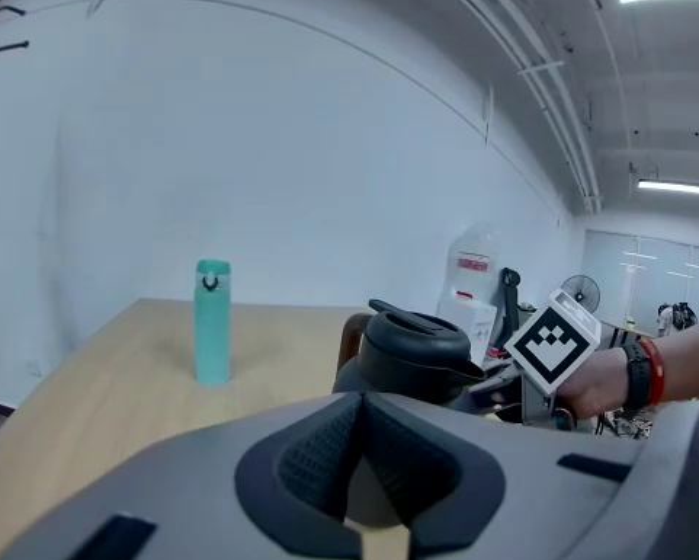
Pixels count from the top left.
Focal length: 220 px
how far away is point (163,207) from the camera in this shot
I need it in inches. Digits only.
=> 28.0
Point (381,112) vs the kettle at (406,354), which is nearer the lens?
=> kettle at (406,354)
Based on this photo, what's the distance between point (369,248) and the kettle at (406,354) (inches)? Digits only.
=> 40.9
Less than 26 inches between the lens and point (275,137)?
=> no
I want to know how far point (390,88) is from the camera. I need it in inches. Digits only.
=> 41.8
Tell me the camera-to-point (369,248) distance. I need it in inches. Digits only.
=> 45.9
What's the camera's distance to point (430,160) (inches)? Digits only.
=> 50.1
